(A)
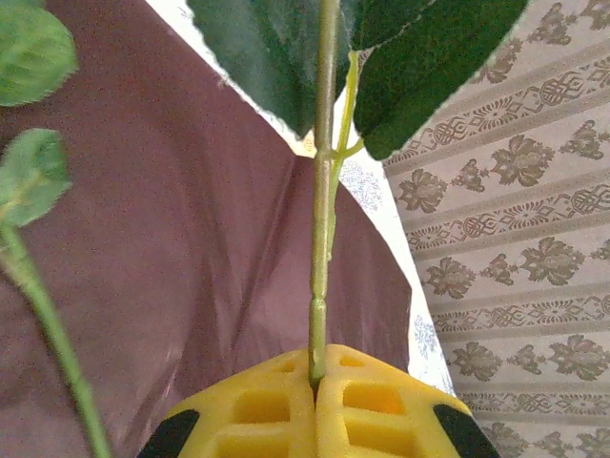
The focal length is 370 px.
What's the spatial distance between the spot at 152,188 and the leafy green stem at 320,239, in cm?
16.8

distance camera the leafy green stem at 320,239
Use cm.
7.3

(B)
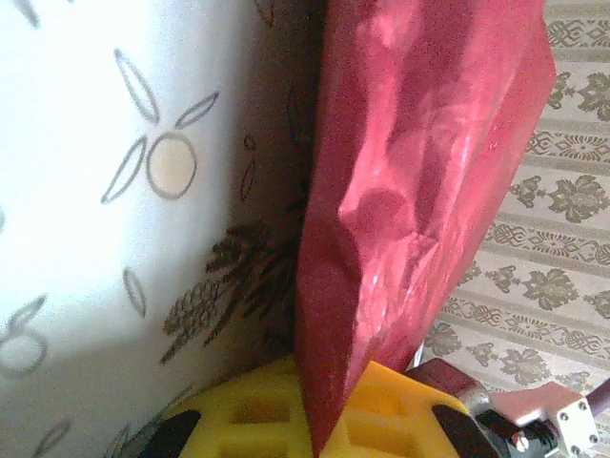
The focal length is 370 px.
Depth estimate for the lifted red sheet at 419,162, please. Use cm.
5.9

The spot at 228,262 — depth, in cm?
7.0

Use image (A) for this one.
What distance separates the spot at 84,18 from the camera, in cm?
20.2

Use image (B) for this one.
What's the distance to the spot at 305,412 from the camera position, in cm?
6.2

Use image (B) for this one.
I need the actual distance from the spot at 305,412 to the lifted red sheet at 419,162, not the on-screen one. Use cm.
4.5

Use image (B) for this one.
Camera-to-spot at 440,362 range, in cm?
18.1

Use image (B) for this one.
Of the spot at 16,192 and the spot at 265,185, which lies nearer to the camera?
spot at 16,192

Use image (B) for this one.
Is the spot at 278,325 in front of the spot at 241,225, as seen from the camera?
no

